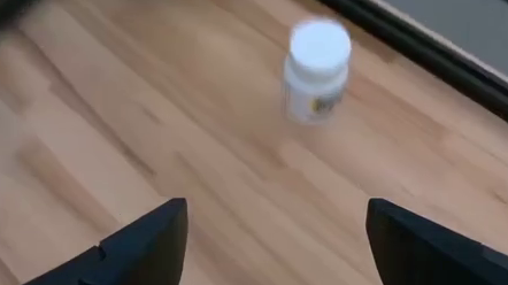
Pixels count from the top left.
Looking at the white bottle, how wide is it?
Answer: 1.8 inches
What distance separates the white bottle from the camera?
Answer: 10.3 inches
